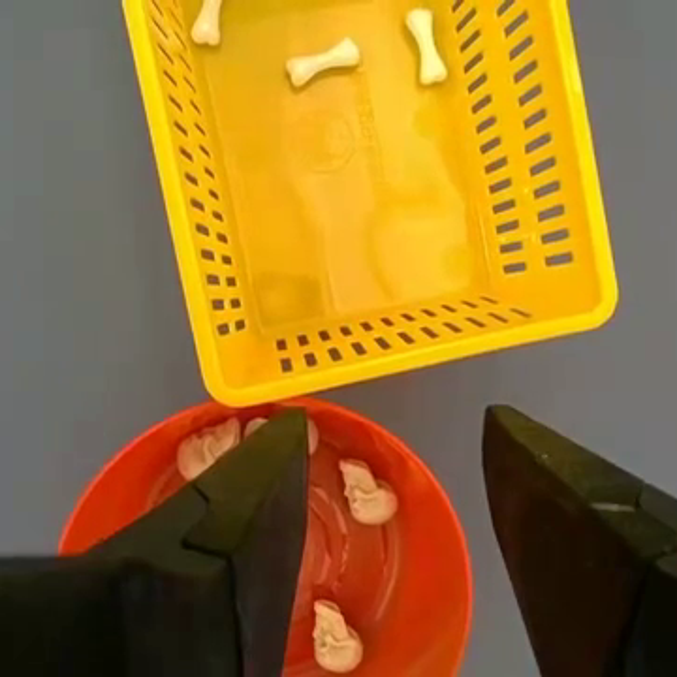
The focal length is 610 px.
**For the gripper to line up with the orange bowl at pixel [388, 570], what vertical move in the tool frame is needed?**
0.09 metres down

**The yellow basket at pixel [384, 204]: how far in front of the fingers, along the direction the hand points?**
0.12 metres

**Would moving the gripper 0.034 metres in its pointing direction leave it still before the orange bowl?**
yes

